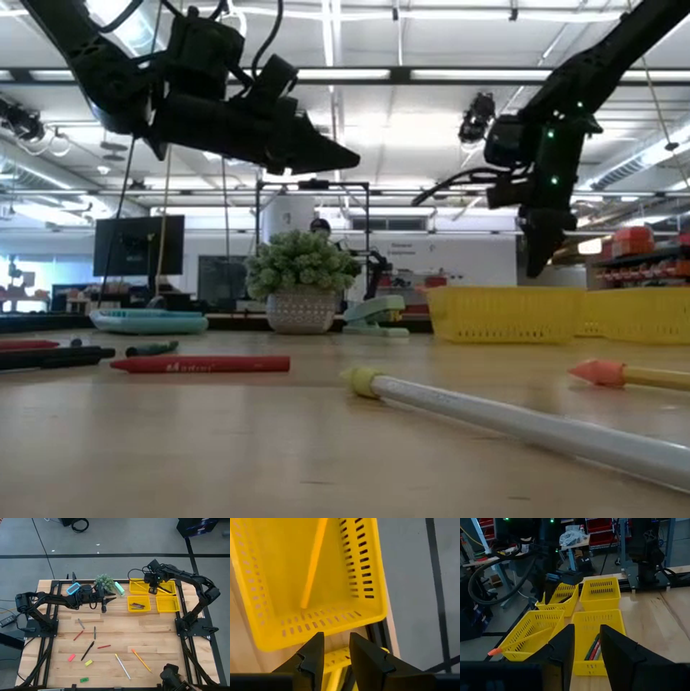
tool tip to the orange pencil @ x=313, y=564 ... 9.9 cm.
